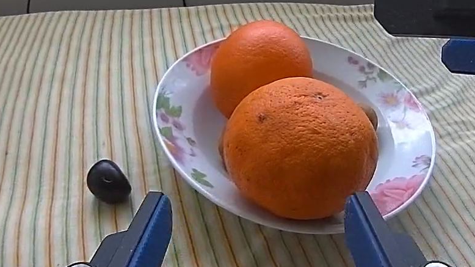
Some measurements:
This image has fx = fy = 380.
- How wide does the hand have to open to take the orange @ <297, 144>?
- ~2.7 inches
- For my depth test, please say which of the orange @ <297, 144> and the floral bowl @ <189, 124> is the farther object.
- The floral bowl
